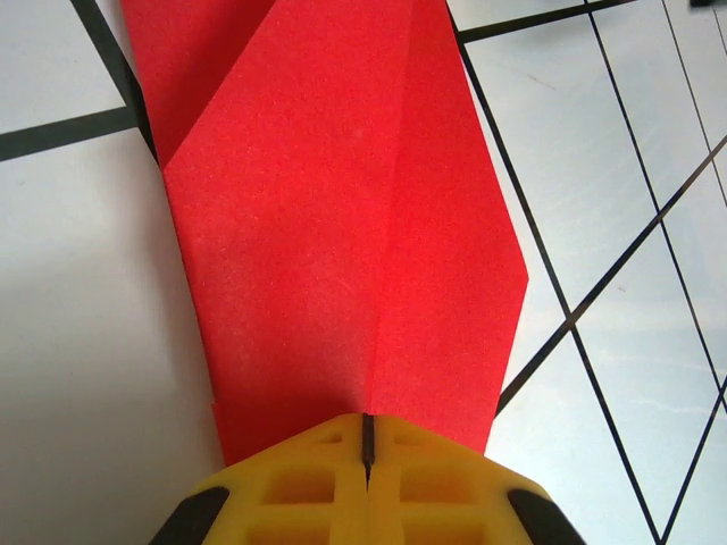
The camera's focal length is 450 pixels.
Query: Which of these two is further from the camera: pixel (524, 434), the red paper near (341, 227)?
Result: pixel (524, 434)
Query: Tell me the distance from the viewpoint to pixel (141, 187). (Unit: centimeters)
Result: about 7.9 cm
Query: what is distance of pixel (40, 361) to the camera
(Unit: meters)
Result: about 0.068 m
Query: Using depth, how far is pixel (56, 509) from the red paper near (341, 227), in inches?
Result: about 2.7 in
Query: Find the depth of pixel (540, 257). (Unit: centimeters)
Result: about 14.9 cm
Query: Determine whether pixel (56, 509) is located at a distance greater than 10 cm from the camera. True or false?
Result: false
